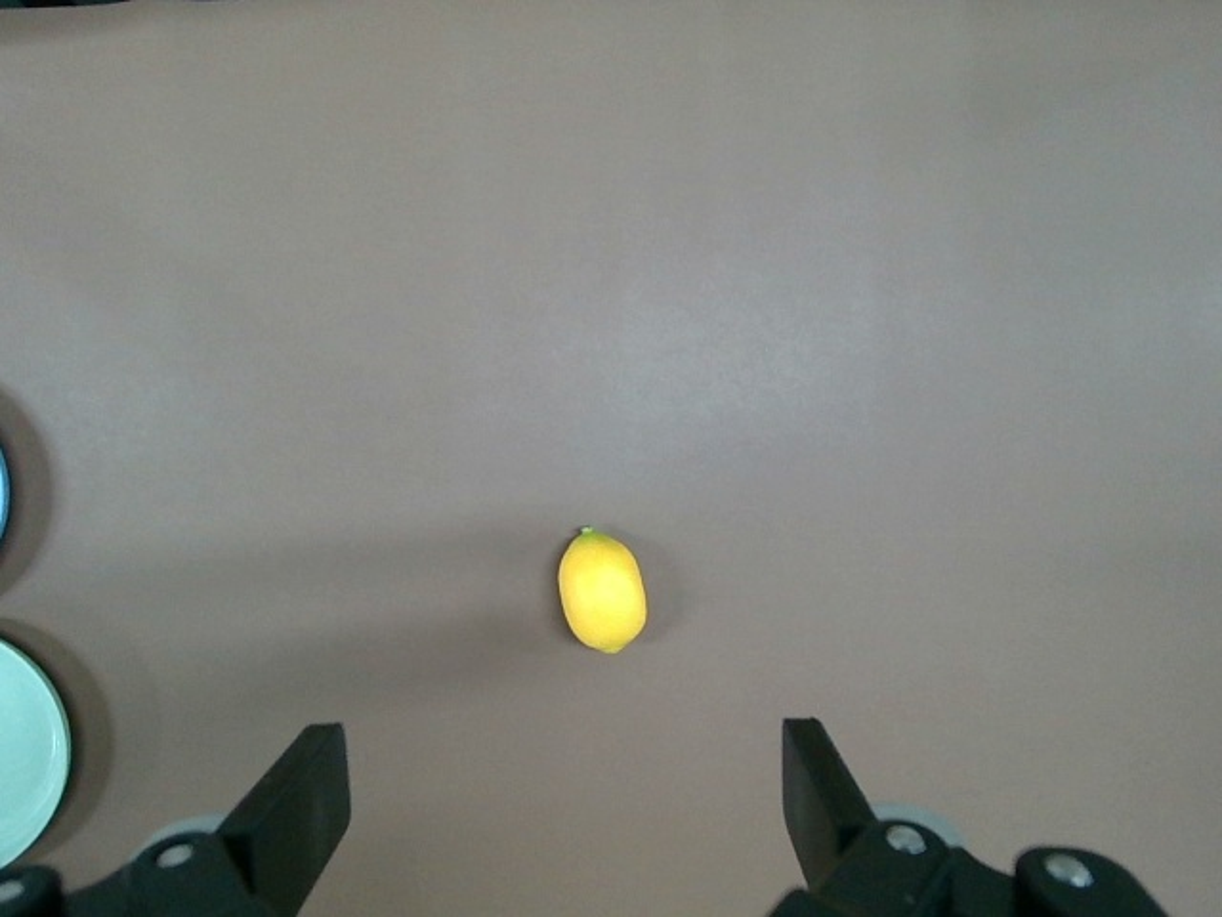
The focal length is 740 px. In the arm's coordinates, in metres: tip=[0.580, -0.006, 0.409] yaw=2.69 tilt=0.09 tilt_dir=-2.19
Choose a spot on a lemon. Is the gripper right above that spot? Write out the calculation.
Lemon: pixel (600, 574)
Where the gripper would land: (589, 527)
Error right in the picture ≈ 0.008 m
Error up in the picture ≈ -0.028 m
Picture right, in the arm's axes = (cos(yaw), sin(yaw)) = (cos(2.69), sin(2.69)) = (-0.900, 0.436)
Picture up, in the arm's axes = (-sin(yaw), cos(yaw)) = (-0.436, -0.900)
Move = error right × picture right + error up × picture up = 0.008 × (-0.900, 0.436) + (-0.028) × (-0.436, -0.900) = (0.005, 0.029) m
New position = tip + move = (0.580, -0.006) + (0.005, 0.029) = (0.585, 0.023) m
Distance to move = √(0.005² + 0.029²) = 0.029 m
Lined up (within 0.02 m)? 0.029 ≥ 0.02, so no
